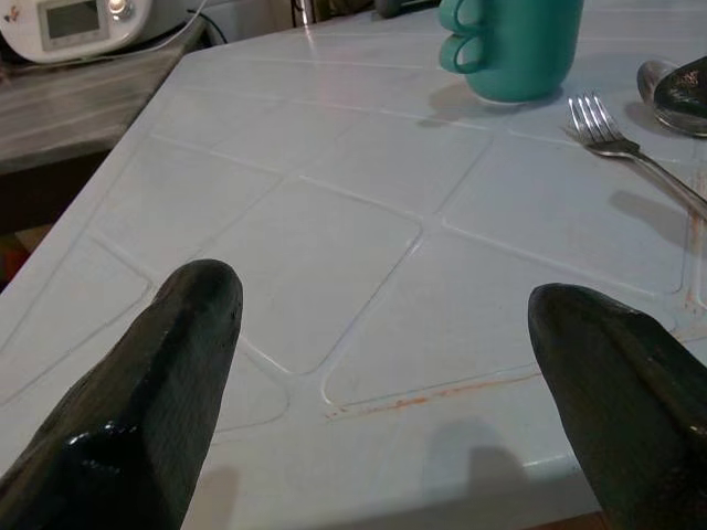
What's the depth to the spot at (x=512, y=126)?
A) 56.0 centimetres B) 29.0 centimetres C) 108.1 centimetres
B) 29.0 centimetres
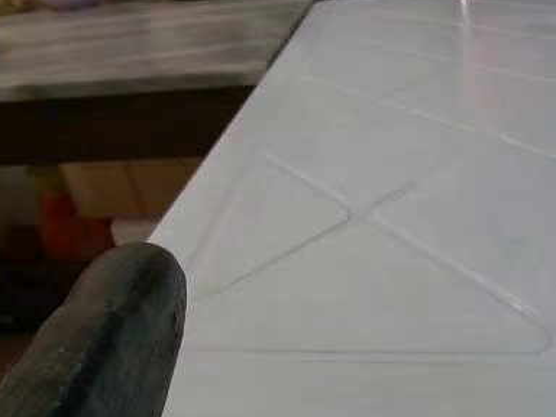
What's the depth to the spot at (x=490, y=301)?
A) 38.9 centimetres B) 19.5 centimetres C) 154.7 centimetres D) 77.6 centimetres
B) 19.5 centimetres
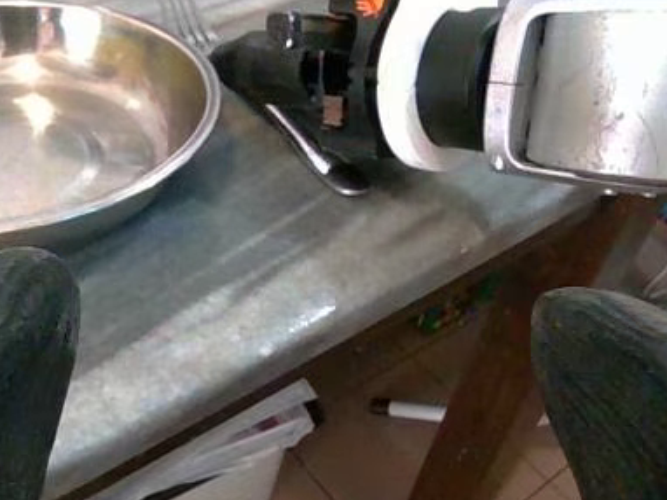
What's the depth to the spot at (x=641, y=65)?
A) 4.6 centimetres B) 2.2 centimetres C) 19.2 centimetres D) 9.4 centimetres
C) 19.2 centimetres
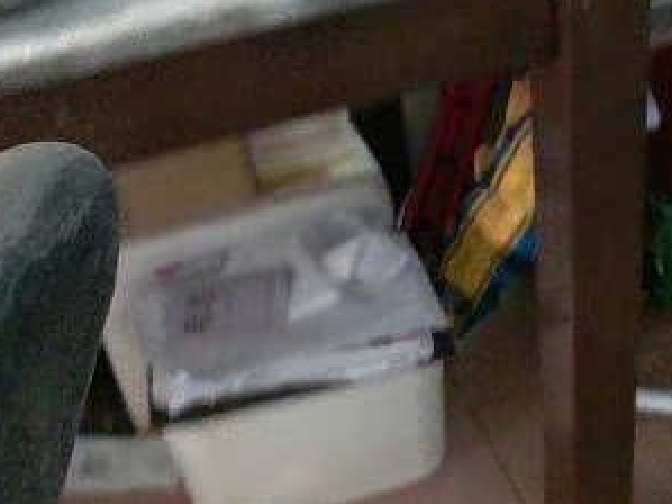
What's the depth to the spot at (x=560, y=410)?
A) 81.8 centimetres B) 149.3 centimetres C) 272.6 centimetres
A) 81.8 centimetres
